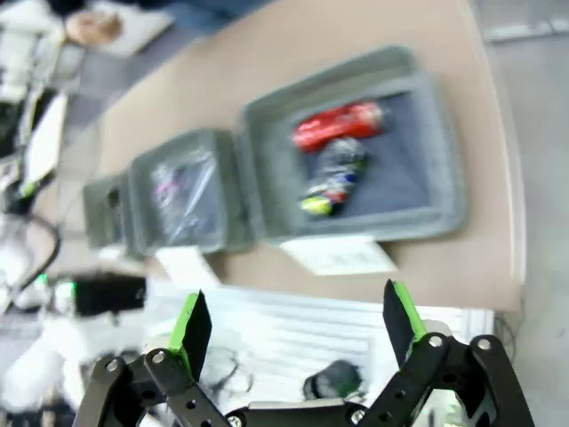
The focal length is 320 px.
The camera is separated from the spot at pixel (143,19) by 2.250 m.
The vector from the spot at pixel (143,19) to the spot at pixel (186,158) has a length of 2.471 m.
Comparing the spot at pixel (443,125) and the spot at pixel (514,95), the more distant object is the spot at pixel (514,95).
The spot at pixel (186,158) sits 0.678 m from the camera.
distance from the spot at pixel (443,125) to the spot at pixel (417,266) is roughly 0.195 m
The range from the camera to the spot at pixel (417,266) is 0.415 m.
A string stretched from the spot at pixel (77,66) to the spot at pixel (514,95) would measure 4.433 m.
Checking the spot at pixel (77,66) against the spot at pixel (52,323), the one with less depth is the spot at pixel (52,323).
